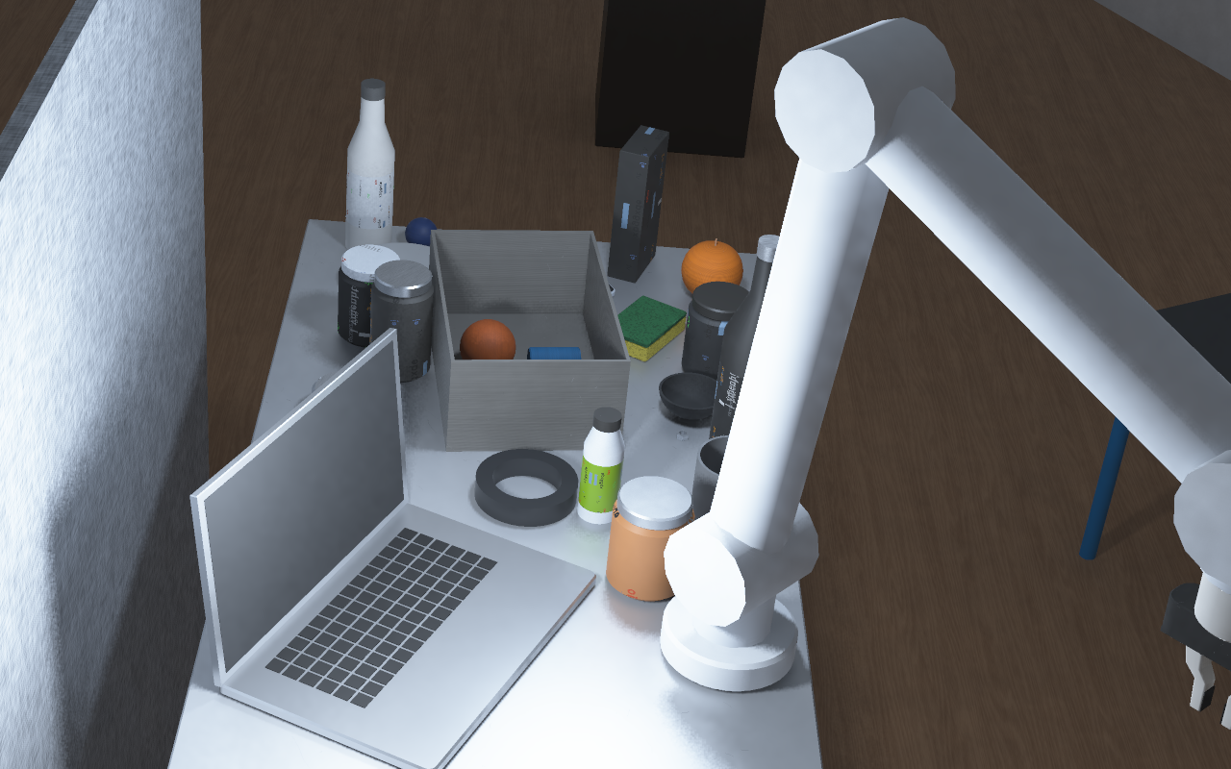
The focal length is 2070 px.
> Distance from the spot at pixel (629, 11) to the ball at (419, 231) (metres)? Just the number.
1.88
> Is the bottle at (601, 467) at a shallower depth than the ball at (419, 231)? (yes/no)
yes
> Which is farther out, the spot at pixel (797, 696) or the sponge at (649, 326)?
sponge at (649, 326)
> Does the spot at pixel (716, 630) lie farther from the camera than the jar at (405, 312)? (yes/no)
no
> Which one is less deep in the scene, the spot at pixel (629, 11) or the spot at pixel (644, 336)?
spot at pixel (644, 336)
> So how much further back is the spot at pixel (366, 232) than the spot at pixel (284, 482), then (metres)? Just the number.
0.69
